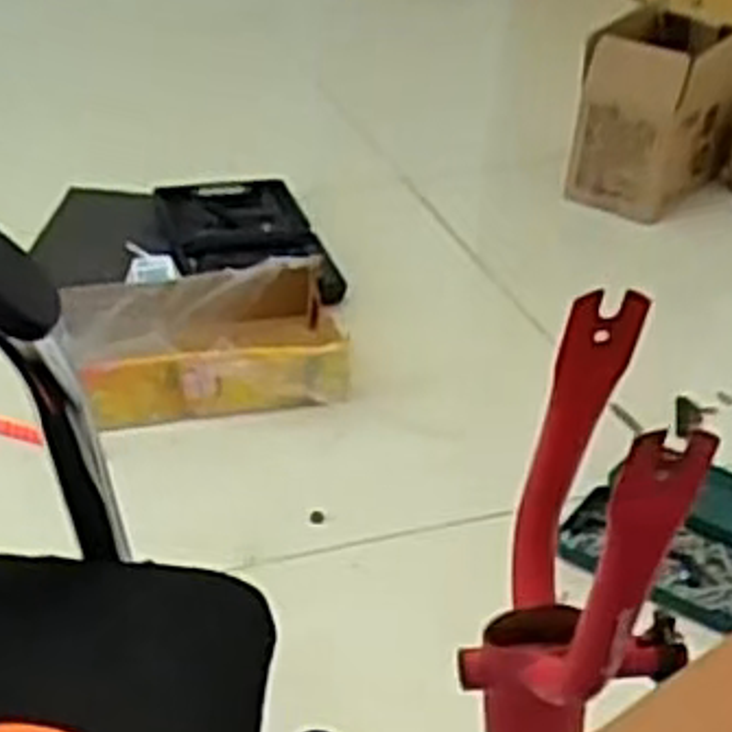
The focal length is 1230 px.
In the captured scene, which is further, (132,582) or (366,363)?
(366,363)

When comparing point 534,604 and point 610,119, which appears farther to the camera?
point 610,119

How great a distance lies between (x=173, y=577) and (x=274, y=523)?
0.700m

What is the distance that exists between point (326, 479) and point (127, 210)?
62.2 centimetres

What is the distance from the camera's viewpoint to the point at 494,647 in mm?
707

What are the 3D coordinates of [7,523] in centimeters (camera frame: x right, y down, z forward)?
(-49.3, 21.5, 164.0)

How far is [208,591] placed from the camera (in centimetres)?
61.9

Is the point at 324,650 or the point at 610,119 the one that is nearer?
the point at 324,650

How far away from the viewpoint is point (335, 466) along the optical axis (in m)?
1.451

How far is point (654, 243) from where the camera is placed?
6.011ft

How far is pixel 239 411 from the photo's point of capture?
148.3cm

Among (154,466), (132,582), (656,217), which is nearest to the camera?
(132,582)

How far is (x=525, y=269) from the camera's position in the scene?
176.6 centimetres

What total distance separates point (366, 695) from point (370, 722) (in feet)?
0.098

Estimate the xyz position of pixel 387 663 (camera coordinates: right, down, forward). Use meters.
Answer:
(0.023, 0.306, 1.255)

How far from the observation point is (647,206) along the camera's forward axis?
1895 mm

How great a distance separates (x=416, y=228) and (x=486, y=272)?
0.116 metres

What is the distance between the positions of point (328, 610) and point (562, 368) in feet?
2.266

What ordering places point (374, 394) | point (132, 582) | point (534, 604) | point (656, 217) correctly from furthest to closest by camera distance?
point (656, 217), point (374, 394), point (534, 604), point (132, 582)

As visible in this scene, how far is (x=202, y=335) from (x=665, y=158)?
2.597ft

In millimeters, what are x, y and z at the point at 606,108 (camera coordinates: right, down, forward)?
(346, -373, 1917)

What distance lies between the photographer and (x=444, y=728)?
121.5 centimetres

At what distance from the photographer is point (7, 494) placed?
1.611m
